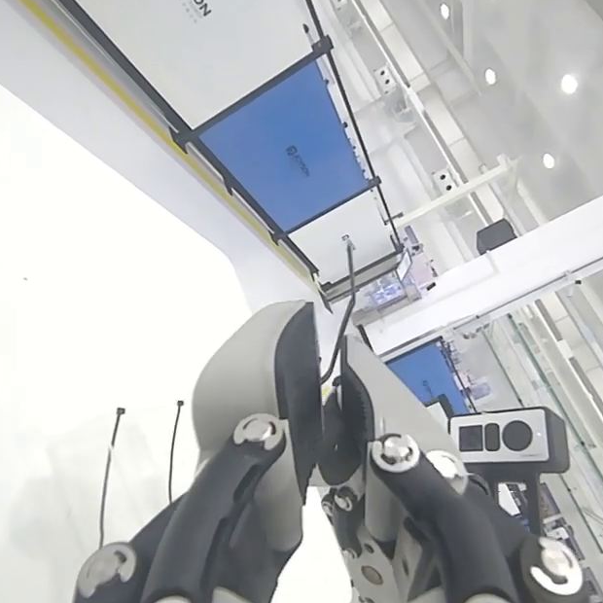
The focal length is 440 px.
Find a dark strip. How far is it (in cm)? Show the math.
Pixel: (322, 46)
Opposite edges: (181, 143), (330, 41)
Size in pixels = √((330 − 181)² + (143 − 41)²) = 181 px
True size ≈ 98.5 cm
Distance from the camera = focal length × true size ÷ size in pixels = 440 × 98.5 ÷ 181 = 239.4 cm
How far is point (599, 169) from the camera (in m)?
3.729
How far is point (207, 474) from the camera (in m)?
0.086
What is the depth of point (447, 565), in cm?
6.8
